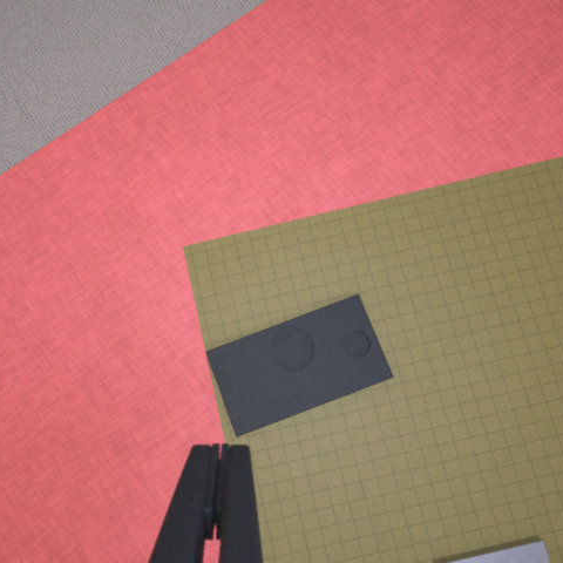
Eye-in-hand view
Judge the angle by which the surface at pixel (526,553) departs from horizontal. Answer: 0 deg.
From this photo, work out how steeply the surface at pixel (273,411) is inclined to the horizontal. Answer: 0 deg.
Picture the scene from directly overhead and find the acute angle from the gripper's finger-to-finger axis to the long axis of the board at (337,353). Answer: 20 deg.
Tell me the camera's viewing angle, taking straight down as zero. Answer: 10 deg.
